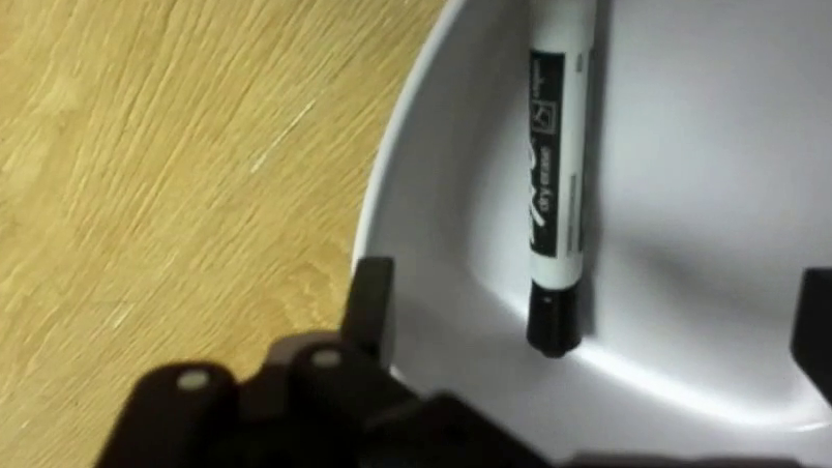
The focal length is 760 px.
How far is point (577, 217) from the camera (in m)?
0.24
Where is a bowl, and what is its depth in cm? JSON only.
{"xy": [765, 53], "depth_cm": 21.0}
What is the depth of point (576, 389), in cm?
25.3
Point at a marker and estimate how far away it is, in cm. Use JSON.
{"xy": [561, 156], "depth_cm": 22.6}
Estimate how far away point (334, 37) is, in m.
0.25
